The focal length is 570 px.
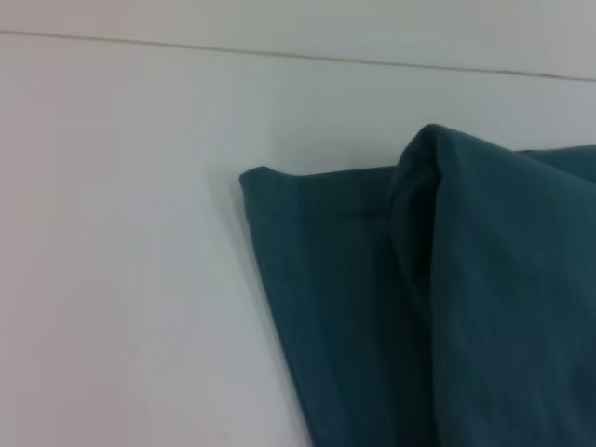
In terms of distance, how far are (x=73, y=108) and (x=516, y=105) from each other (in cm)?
23.9

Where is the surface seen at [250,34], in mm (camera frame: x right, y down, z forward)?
(-21, -100, 295)

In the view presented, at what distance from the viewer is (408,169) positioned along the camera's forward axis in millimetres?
236

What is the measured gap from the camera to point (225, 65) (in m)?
0.28

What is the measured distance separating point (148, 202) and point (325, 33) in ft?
0.49

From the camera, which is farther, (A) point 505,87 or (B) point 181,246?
(A) point 505,87

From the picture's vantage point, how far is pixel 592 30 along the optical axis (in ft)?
1.31

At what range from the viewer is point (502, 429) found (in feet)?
0.69

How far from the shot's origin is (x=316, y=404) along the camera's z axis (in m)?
0.20

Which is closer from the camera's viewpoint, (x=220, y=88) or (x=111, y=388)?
(x=111, y=388)

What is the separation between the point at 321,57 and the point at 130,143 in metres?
0.12

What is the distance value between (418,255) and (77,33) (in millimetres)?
184

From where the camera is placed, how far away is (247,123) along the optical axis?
0.867 feet

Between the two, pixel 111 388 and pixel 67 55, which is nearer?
pixel 111 388

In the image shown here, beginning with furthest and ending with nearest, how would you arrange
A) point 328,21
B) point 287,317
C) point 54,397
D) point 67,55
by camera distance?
point 328,21
point 67,55
point 287,317
point 54,397

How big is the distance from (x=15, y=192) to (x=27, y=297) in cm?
4.3

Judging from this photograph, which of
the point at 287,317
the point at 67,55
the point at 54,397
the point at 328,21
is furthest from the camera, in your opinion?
the point at 328,21

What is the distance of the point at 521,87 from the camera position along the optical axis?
340 millimetres

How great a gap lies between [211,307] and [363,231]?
0.07 m

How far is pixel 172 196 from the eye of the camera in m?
0.23

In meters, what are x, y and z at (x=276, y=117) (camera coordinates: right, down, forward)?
(-0.008, -0.052, 0.271)

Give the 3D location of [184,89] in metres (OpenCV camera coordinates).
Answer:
(-0.050, -0.064, 0.264)

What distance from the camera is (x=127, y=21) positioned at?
0.902ft
